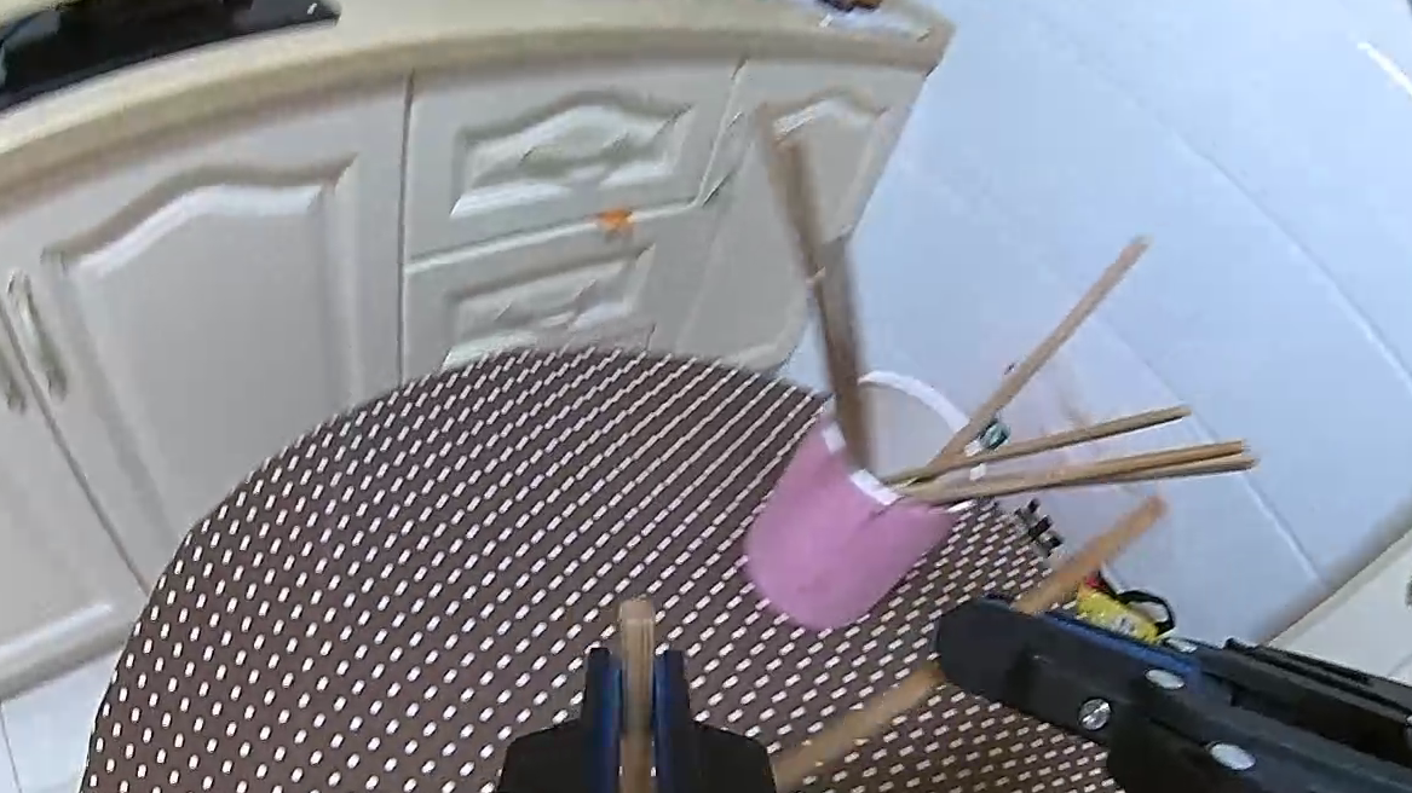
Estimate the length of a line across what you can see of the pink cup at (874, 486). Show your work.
Real size ≈ 13.1 cm
Edge pixels: (768, 603), (950, 404)
Size in pixels = √((950 − 768)² + (603 − 404)²) = 270 px
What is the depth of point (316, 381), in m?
0.764
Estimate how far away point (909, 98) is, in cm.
97.6
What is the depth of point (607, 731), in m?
0.095
